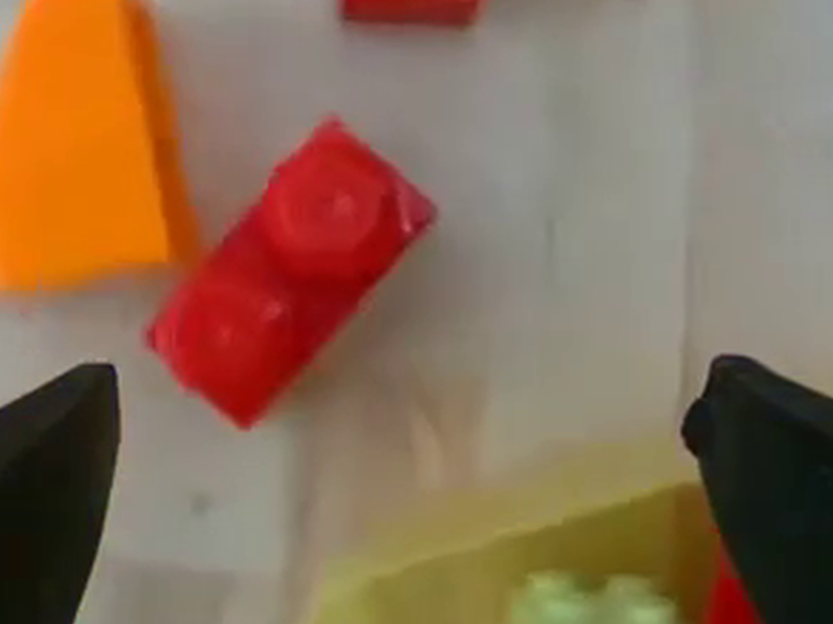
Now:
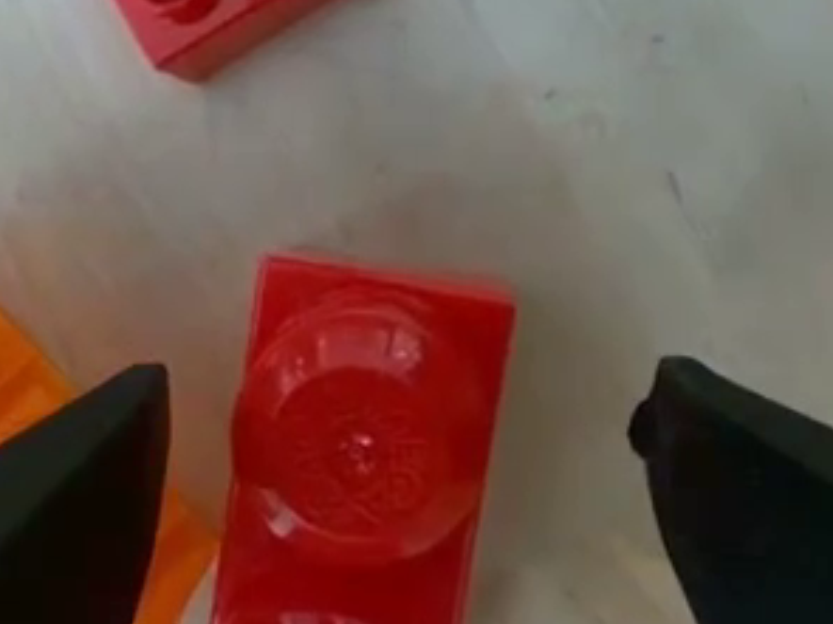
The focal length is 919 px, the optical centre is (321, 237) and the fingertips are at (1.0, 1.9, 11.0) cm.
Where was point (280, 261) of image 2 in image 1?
[339, 120]
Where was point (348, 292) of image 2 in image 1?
[364, 150]
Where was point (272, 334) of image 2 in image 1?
[313, 150]
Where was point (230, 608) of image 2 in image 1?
[214, 264]
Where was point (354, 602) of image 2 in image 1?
[284, 289]
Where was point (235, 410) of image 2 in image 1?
[279, 166]
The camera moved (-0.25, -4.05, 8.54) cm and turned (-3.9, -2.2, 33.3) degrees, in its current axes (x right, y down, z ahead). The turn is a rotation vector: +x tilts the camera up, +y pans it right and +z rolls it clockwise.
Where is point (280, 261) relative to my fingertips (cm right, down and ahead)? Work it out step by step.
Match in image 1: (339, 120)
Lens distortion: small
Corrected for the turn = (339, 120) rotated by (3.9, 2.2, -33.3) degrees = (287, 59)
Disparity in y = 59 − 261 = -202 px
Pixels from centre = 59 − 237 = -178 px
Depth = (focal length × move down − pixels from centre × move ahead) ÷ disparity = (919 × (-4.05) − (-178) × 8.54) ÷ (-202) = (-3721.95 − (-1520.12)) ÷ (-202) = -2201.83 ÷ (-202) = 10.9 cm
Right of the camera = (x − centre x) × depth ÷ focal length = (280 − 321) × 10.9 ÷ 919 = -0.5 cm
Down from the camera = (y − centre y) × depth ÷ focal length = (261 − 237) × 10.9 ÷ 919 = 0.3 cm
Offset = (right, down, depth) − fingertips = (-0.5, 0.3, 10.9) − (1.0, 1.9, 11.0) = (-1.5, -1.6, -0.1) cm
If I closed now, would that point be between the fingertips? maybe
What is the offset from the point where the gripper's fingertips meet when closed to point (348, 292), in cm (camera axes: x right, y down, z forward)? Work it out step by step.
Match in image 1: (364, 150)
Lens distortion: small
Corrected for the turn = (364, 150) rotated by (3.9, 2.2, -33.3) degrees = (325, 70)
Disparity in y = 70 − 292 = -222 px
Pixels from centre = 70 − 237 = -167 px
Depth = (focal length × move down − pixels from centre × move ahead) ÷ disparity = (919 × (-4.05) − (-167) × 8.54) ÷ (-222) = (-3721.95 − (-1426.18)) ÷ (-222) = -2295.77 ÷ (-222) = 10.3 cm
Right of the camera = (x − centre x) × depth ÷ focal length = (348 − 321) × 10.3 ÷ 919 = 0.3 cm
Down from the camera = (y − centre y) × depth ÷ focal length = (292 − 237) × 10.3 ÷ 919 = 0.6 cm
Offset = (right, down, depth) − fingertips = (0.3, 0.6, 10.3) − (1.0, 1.9, 11.0) = (-0.7, -1.3, -0.7) cm
If I closed now, would that point be between the fingertips? maybe
